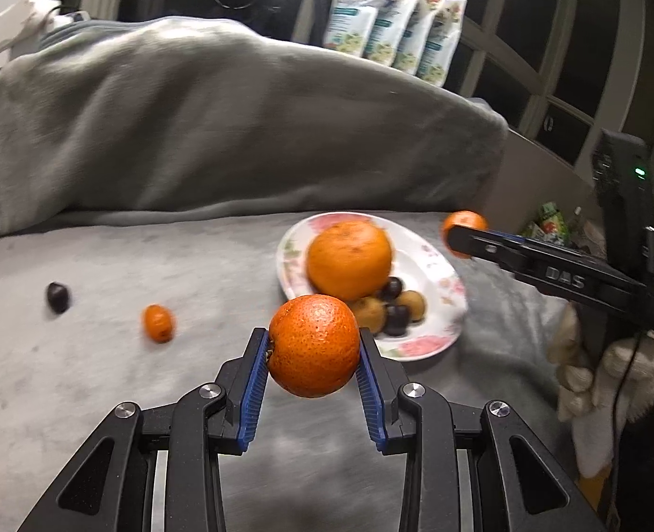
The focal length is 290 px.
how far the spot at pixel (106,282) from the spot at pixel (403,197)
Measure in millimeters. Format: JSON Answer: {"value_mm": 385}
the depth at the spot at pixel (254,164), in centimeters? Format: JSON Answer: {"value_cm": 28.7}
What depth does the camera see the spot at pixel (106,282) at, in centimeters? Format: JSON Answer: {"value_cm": 19.7}
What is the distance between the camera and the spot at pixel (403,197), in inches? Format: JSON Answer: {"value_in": 16.1}
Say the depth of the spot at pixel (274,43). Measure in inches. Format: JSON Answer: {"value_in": 8.4}
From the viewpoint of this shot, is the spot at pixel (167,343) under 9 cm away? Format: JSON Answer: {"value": false}
